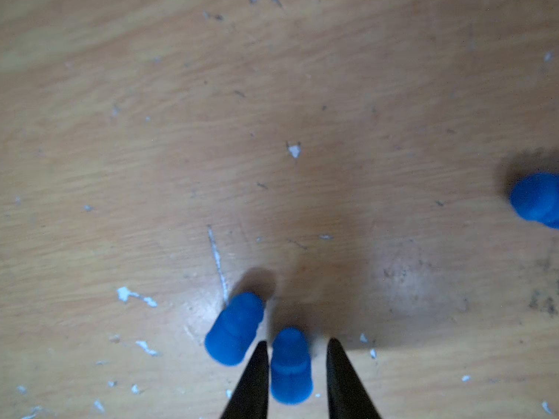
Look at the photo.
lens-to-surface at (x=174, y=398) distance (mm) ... 112
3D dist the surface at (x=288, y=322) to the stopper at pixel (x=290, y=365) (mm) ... 15
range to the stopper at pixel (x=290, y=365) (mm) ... 82
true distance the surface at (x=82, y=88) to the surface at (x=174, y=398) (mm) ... 119
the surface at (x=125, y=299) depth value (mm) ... 102
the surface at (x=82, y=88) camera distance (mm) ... 83
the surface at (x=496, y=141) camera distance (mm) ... 71
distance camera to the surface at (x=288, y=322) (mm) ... 94
